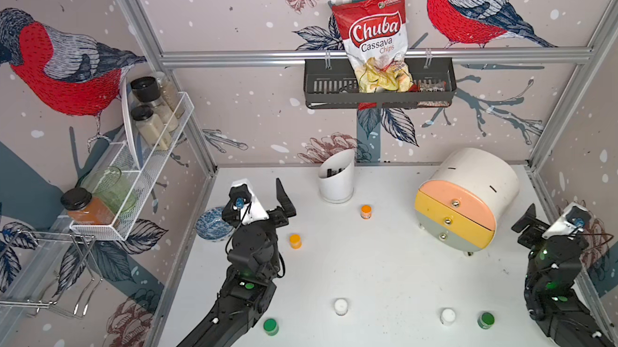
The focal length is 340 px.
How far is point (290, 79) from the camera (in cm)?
102.0
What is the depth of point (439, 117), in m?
1.16
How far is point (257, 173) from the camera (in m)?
1.22
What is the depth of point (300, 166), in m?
1.25
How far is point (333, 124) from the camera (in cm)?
115.8
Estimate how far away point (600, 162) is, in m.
0.94
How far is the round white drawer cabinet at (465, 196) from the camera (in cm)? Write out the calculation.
Edges: (441, 244), (489, 149)
True span ~ 29.3 cm
Apparent span = sqrt((489 - 441)**2 + (244 - 149)**2) = 106 px
Distance = focal length * true span / apparent span = 340 * 29.3 / 106 = 94.0 cm
